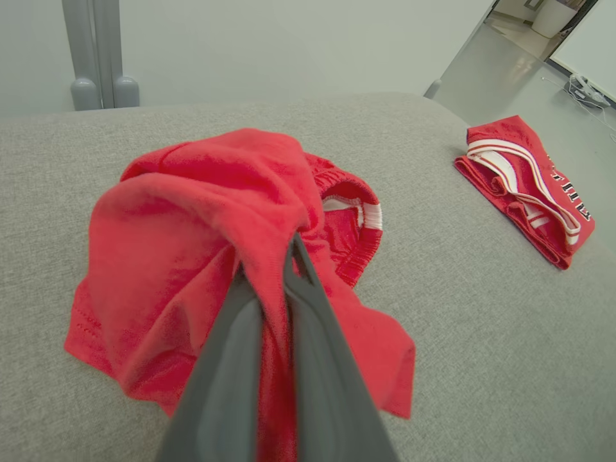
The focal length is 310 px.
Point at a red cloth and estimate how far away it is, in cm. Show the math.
Position in the image: (507, 165)
Opposite edges: (473, 127), (585, 240)
Span in pixels = √((585 − 473)² + (240 − 127)²) = 159 px
Actual span ≈ 18.5 cm
Depth = focal length × actual span ÷ span in pixels = 310 × 18.5 ÷ 159 = 36.1 cm
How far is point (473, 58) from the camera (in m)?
2.357
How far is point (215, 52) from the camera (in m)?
0.587
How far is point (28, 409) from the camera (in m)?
0.135
